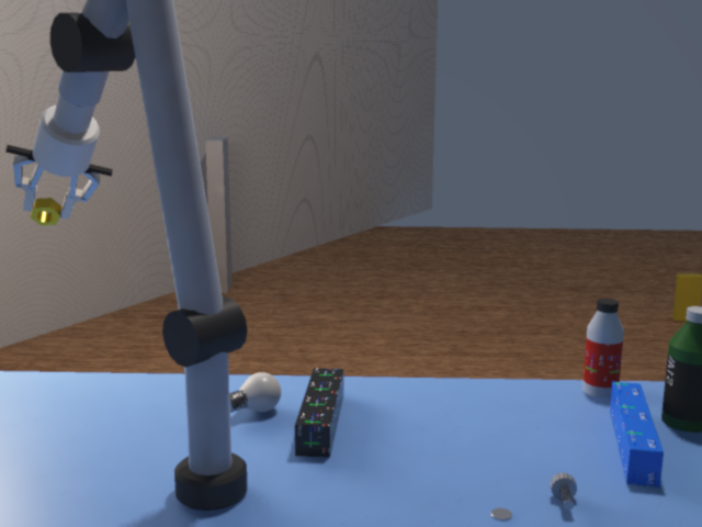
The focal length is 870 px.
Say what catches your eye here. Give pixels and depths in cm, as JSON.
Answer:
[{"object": "bottle", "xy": [692, 374], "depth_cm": 111.3}, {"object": "box", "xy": [636, 435], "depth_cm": 102.3}]

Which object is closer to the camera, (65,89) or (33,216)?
(65,89)

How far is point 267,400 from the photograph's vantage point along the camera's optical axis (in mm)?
1166

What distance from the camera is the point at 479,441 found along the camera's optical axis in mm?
1105

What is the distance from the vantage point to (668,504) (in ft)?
3.140

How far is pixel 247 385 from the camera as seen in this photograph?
1.168 metres

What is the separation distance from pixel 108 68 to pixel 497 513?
632 mm

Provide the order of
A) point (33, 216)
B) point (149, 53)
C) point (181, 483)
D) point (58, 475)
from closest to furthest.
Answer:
point (149, 53) < point (181, 483) < point (58, 475) < point (33, 216)

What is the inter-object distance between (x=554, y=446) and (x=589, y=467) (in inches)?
2.46

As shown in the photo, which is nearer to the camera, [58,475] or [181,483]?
[181,483]

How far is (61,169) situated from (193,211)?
21.5cm

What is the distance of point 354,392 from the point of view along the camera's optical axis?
49.49 inches

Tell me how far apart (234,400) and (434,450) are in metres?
0.272

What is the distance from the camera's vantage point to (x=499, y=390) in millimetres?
1265

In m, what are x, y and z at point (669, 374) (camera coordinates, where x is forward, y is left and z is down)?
(1.139, -0.420, 0.147)

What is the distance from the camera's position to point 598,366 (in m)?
1.231

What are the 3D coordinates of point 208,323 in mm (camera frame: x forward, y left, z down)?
(903, 147, 62)

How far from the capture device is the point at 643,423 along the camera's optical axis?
1.054m
